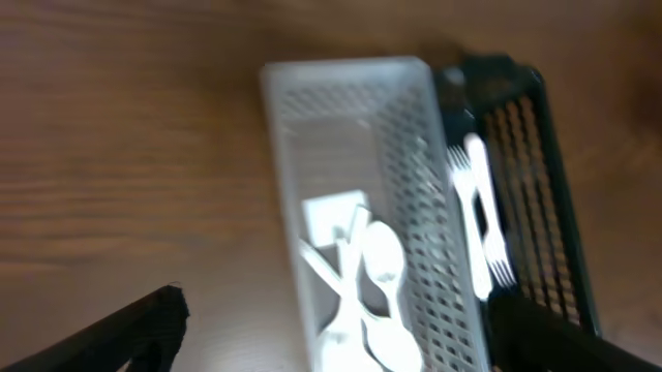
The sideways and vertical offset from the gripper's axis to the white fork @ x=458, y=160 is 13.3 cm right and 6.0 cm down.
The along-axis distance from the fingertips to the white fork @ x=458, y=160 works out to 26.3 cm.
